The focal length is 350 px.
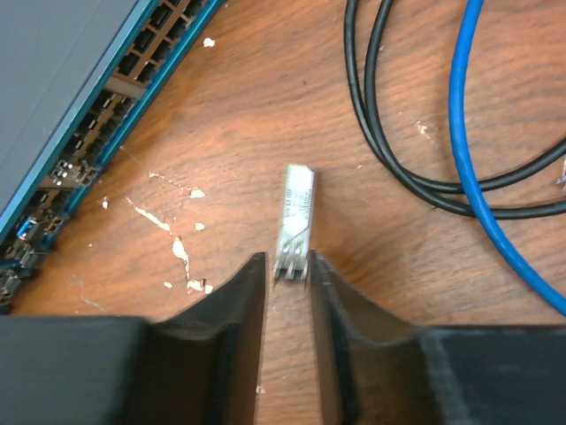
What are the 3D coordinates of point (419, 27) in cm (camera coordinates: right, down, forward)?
(5.9, -8.7, 15.7)

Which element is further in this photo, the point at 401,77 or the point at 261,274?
the point at 401,77

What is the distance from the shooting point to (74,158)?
184 millimetres

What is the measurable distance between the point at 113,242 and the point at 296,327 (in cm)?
12.5

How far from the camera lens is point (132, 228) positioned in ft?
0.69

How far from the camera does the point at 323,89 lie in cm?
17.1

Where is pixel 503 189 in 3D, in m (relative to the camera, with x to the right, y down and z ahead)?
(0.094, -0.013, 0.152)

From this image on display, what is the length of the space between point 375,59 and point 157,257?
159 mm

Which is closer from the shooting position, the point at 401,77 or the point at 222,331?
the point at 222,331

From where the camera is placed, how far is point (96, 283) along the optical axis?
0.22m

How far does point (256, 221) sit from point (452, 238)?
3.82 inches

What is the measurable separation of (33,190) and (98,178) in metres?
0.04

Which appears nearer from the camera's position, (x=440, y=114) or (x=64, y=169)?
(x=440, y=114)

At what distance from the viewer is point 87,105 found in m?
0.16

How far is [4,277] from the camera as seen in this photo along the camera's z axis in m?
0.21

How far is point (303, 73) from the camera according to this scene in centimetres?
17.4

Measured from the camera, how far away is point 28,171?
175 mm
